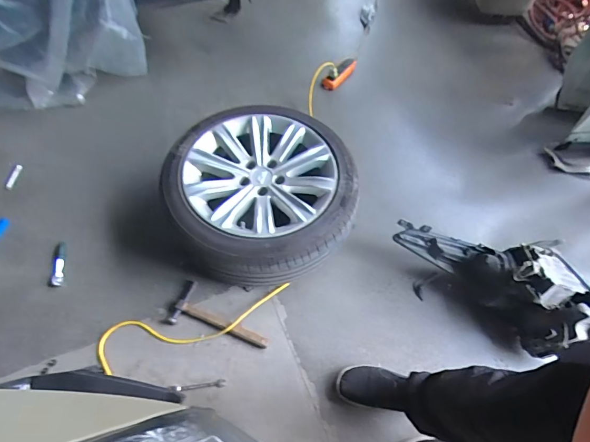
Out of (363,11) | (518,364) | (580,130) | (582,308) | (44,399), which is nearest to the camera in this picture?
(44,399)

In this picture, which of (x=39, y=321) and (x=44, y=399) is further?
(x=39, y=321)

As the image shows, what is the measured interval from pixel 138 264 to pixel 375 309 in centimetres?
79.3

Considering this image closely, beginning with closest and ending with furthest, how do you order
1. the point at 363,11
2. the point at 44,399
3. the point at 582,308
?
the point at 44,399 → the point at 582,308 → the point at 363,11

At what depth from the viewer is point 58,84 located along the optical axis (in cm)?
163.9

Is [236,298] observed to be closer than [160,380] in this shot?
No

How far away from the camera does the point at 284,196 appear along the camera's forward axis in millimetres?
1141

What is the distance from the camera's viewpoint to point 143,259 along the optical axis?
1.27m

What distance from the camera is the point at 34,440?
1.154ft

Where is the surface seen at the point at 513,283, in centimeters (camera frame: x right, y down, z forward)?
(64.1, 18.5, 106.0)

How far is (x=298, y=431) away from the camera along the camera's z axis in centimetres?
101.4

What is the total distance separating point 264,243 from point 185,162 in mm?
381

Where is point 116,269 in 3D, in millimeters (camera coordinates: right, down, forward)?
(-578, 159, 1248)

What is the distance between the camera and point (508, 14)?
2030 mm

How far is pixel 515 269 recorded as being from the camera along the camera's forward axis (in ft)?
3.56

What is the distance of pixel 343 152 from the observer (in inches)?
48.28

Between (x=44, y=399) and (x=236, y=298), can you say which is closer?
(x=44, y=399)

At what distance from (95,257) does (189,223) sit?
44.7 centimetres

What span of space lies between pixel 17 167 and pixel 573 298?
193.4cm

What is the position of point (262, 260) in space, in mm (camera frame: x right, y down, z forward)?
(-89, 109, 1030)

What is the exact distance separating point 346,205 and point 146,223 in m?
0.69

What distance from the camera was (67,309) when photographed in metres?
1.19

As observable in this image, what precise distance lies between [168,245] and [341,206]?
0.60 meters
